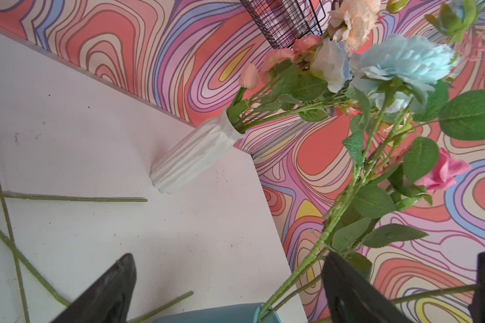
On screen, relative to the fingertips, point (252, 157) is higher.
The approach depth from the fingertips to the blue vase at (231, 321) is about 7.3 centimetres.
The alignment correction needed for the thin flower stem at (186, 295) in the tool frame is 8.3 centimetres left and 34.9 centimetres down.
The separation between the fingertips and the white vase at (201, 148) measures 33.7 centimetres.
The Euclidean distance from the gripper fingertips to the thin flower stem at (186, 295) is 40.5 centimetres.
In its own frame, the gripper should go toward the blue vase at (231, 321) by 0.3 centimetres right and 19.9 centimetres down.
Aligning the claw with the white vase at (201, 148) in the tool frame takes 5.5 centimetres left and 10.7 centimetres down.
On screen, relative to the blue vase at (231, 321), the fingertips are higher.
